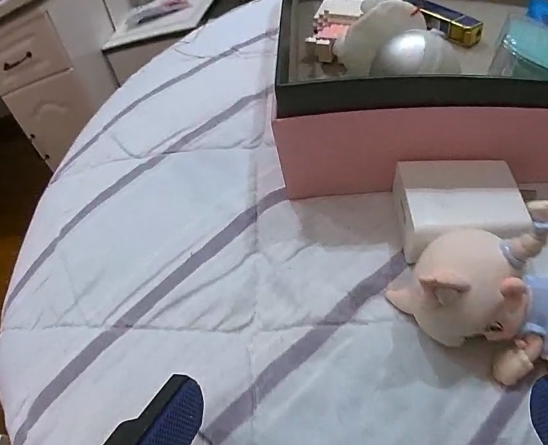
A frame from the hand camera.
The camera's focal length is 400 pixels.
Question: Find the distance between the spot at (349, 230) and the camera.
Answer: About 161 mm from the camera.

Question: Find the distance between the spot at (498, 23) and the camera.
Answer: About 250 mm from the camera.

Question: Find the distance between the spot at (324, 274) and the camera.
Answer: About 151 mm from the camera.

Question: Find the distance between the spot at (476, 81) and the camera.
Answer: About 126 mm from the camera.

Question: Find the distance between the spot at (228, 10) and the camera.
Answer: About 1016 mm from the camera.

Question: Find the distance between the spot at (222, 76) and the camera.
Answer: About 246 mm from the camera.

